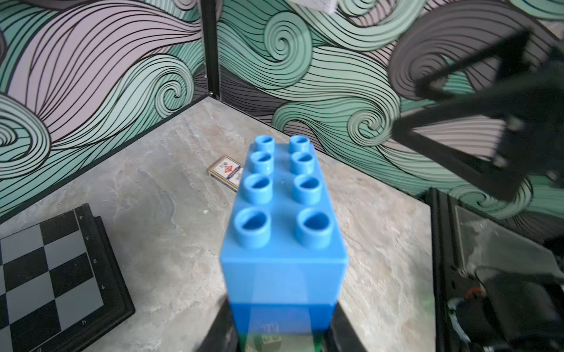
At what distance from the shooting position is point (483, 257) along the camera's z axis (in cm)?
44.1

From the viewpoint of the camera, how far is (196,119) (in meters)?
0.56

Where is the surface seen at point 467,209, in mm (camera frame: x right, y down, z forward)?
(508, 76, 528)

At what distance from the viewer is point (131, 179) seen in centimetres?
41.2

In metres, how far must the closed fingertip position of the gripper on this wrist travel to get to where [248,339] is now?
0.03

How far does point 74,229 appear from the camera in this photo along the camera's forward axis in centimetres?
29.8

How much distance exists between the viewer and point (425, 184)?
1.847 feet

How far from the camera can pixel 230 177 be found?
43.6 centimetres

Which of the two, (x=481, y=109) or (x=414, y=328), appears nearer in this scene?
(x=481, y=109)

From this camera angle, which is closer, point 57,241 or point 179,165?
point 57,241

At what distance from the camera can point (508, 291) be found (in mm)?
275

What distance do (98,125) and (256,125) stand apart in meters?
0.36

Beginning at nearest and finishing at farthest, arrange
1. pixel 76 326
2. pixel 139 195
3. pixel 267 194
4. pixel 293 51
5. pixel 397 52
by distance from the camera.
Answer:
1. pixel 267 194
2. pixel 76 326
3. pixel 139 195
4. pixel 397 52
5. pixel 293 51

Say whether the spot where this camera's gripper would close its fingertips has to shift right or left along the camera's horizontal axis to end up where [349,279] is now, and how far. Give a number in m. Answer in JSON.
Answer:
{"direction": "right", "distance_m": 0.131}

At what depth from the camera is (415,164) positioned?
0.54m

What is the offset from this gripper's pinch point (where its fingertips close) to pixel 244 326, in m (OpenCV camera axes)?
(-0.012, -0.003, -0.028)

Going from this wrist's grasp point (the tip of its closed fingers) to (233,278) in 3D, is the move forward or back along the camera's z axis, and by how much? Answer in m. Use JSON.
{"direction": "back", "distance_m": 0.042}

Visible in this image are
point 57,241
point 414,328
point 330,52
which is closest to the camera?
point 57,241

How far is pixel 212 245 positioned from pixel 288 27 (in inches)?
19.63

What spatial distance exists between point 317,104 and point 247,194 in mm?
558

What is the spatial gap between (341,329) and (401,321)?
0.38 m

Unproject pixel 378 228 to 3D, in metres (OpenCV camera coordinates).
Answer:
(0.225, 0.104, 0.445)

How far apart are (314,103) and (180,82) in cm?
38.7

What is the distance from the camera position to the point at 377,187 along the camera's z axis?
0.52 m

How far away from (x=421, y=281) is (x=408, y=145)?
36.3 cm

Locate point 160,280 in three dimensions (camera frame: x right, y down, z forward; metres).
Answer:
(-0.187, 0.151, 0.313)
